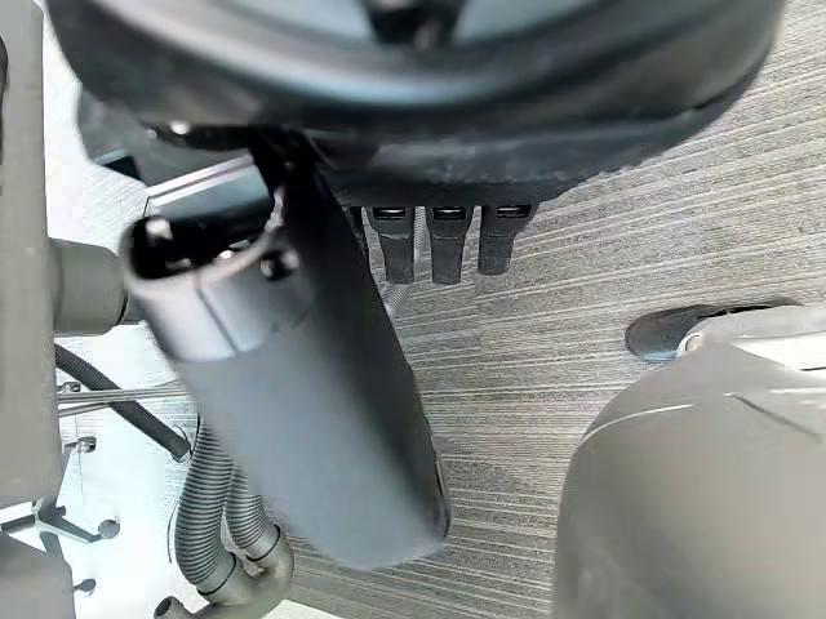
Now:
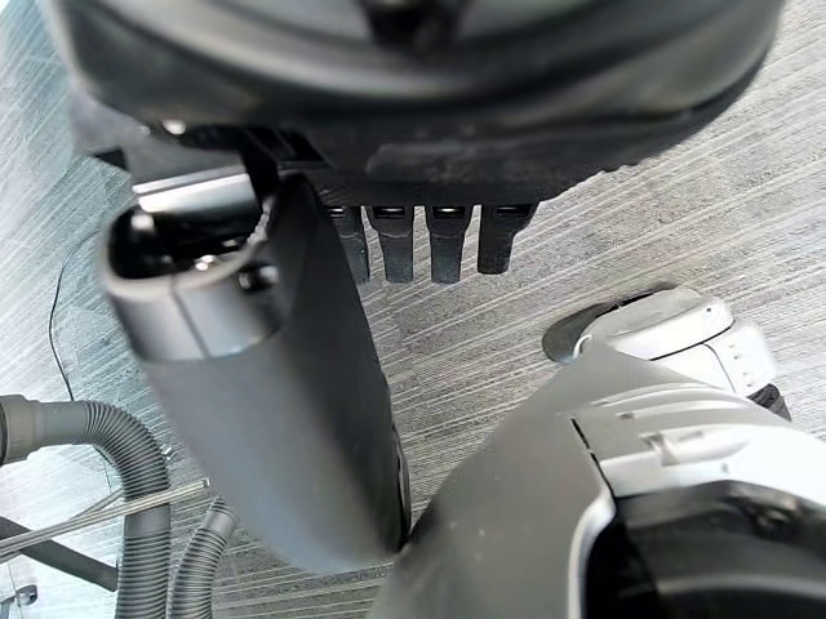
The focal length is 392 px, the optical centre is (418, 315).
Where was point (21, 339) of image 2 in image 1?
[119, 220]
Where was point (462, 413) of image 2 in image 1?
[519, 383]
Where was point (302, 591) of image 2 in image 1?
hidden
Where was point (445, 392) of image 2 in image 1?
[507, 359]
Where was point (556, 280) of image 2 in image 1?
[661, 270]
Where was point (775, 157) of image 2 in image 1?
out of view
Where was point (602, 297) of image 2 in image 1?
[707, 298]
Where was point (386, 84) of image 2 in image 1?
moved
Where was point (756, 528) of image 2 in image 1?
out of view
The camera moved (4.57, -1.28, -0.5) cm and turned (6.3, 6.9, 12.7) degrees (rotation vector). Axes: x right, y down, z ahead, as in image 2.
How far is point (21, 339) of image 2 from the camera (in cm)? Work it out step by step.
Match in image 1: (119, 220)
Lens distortion: small
With the camera's turn undone = (119, 220) rotated by (-6.3, -6.9, -12.7) degrees = (30, 336)
Parallax in x = 30 - 21 = 9 px, too small to triangulate
Depth ~ 118.1 cm
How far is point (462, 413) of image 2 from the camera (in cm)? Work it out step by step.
Match in image 1: (519, 383)
Lens distortion: small
With the camera's turn undone = (519, 383) rotated by (-6.3, -6.9, -12.7) degrees = (489, 407)
Parallax in x = 489 - 462 = 27 px
Pixels from centre = 489 - 418 = 71 px
Depth = (focal length * move right - pixels from centre * move ahead) / parallax = (392 * 4.57 - 71 * (-0.5)) / 27 = (1791.44 - (-35.5)) / 27 = 1826.94 / 27 = 67.7 cm
